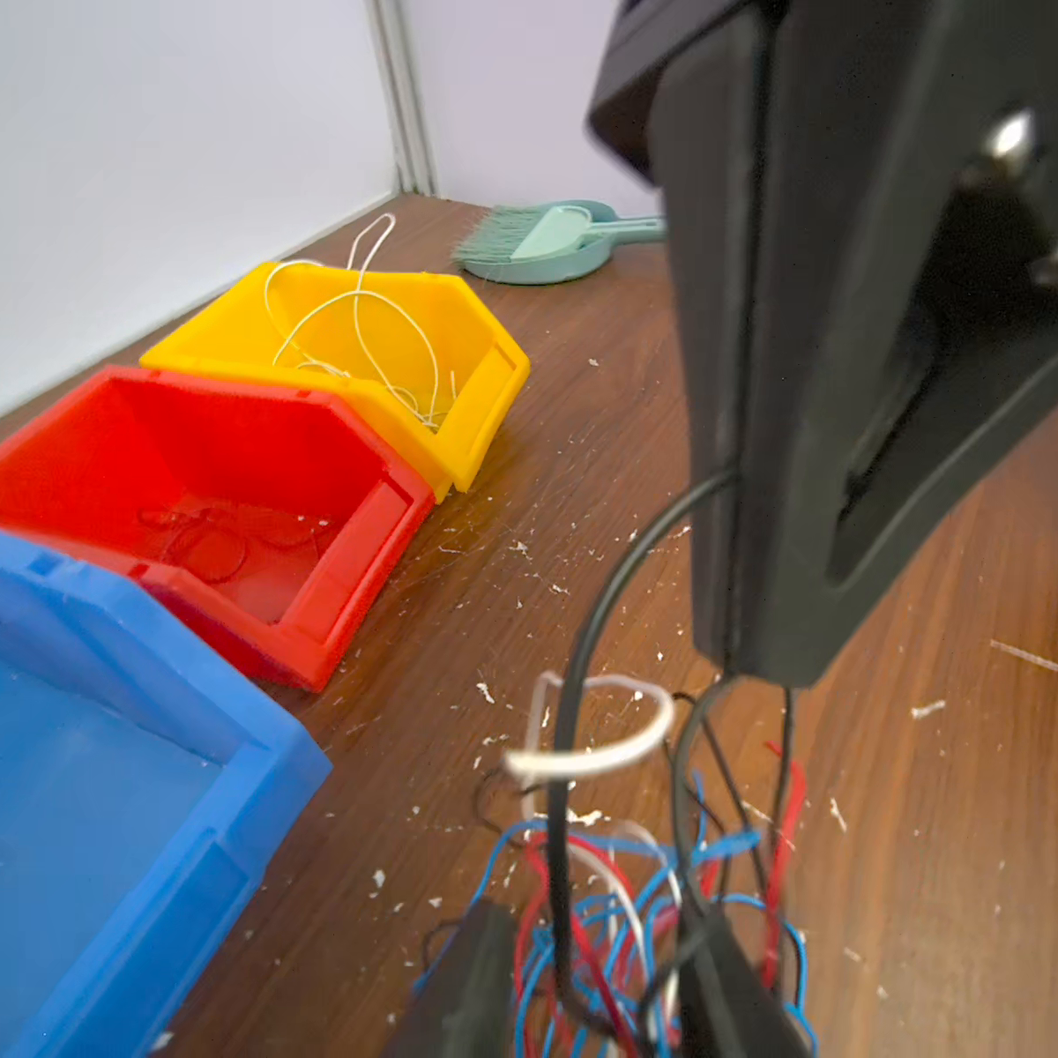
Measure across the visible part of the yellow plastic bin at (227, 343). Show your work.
Physical span ≈ 19.1 cm
Opposite edges: (230, 289), (505, 414)
Span in the image = √((505 − 230)² + (414 − 289)²) = 302 px
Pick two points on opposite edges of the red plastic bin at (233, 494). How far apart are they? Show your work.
Physical span ≈ 19.2 cm
Opposite edges: (54, 406), (382, 584)
Span in the image = √((382 − 54)² + (584 − 406)²) = 373 px
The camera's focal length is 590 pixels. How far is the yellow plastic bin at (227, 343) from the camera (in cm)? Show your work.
Depth = focal length × physical span / span in the image = 590 × 19.1 / 302 = 37.3 cm
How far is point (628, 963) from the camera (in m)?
0.206
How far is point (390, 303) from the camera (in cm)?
38.3
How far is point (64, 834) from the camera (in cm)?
24.0
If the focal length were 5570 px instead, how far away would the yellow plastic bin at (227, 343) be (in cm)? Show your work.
Depth = focal length × physical span / span in the image = 5570 × 19.1 / 302 = 352.3 cm
